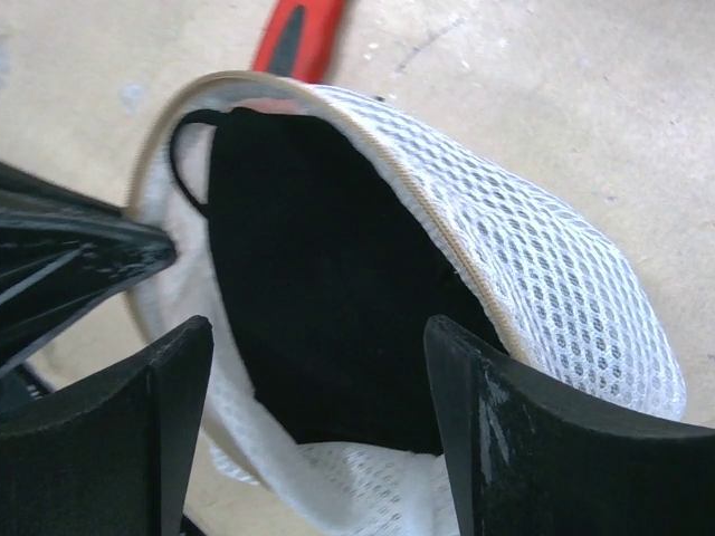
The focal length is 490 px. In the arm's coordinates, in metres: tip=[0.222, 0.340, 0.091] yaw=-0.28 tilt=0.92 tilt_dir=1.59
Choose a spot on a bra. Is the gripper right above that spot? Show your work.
Bra: at (320, 279)
Where the gripper would land: (340, 318)
Offset right in the image ~ -0.006 m
Offset up in the image ~ 0.013 m
Image right, in the arm's axes = (cos(yaw), sin(yaw)) = (cos(-0.28), sin(-0.28)) = (0.961, -0.276)
Image up, in the arm's axes = (-sin(yaw), cos(yaw)) = (0.276, 0.961)
Move = offset right * image right + offset up * image up = -0.006 * (0.961, -0.276) + 0.013 * (0.276, 0.961) = (-0.002, 0.014) m
Goal = tip + move = (0.222, 0.340) + (-0.002, 0.014) = (0.220, 0.354) m
Distance to move = sqrt((-0.002)**2 + 0.014**2) = 0.014 m
Lined up (within 0.02 m)? 0.014 < 0.02, so yes
